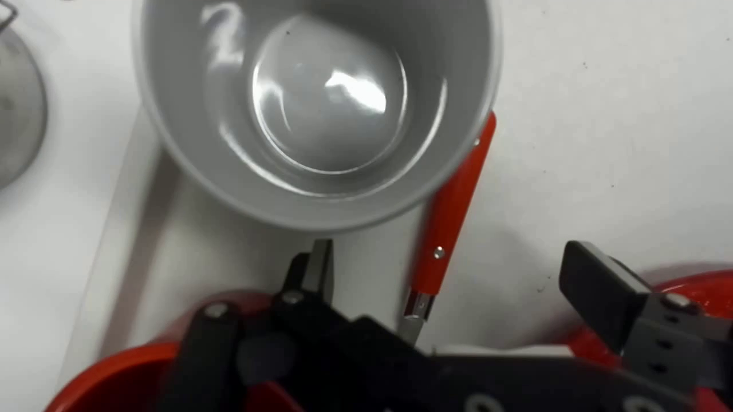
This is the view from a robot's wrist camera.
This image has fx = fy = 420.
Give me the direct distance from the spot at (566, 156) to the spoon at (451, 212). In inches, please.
2.4 in
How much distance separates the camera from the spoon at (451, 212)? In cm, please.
18.9 cm
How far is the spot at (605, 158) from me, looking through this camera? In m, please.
0.196 m
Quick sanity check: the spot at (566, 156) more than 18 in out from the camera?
No
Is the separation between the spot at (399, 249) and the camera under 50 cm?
Yes
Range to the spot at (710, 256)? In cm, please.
20.4 cm
